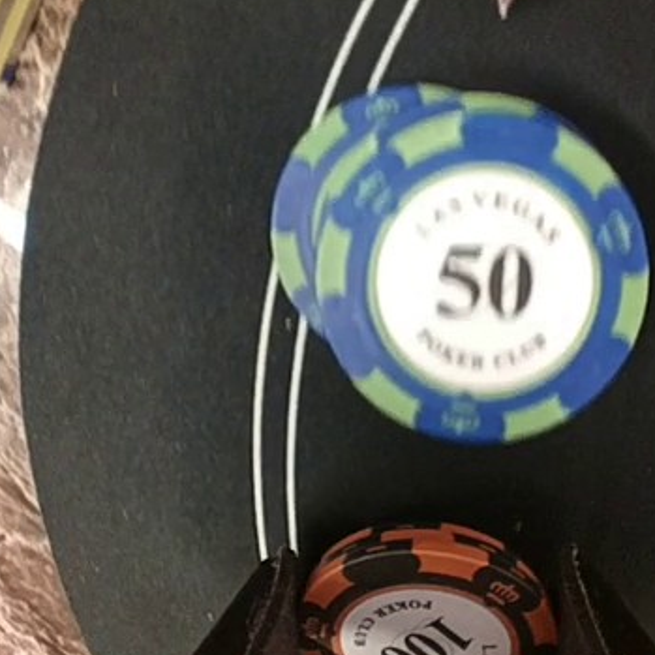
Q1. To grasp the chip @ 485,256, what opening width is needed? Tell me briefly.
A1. Roughly 40 mm.

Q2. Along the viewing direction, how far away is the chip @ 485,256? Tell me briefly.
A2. Estimated at 73 mm.

